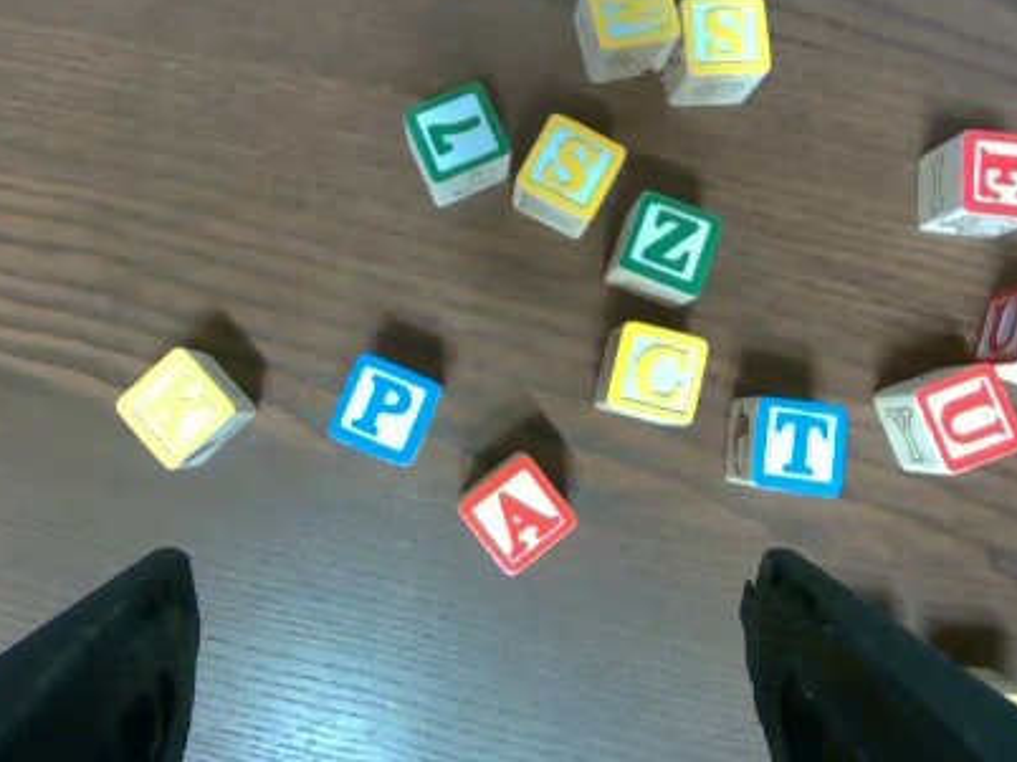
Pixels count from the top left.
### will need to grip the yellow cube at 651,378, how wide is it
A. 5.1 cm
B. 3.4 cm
B.

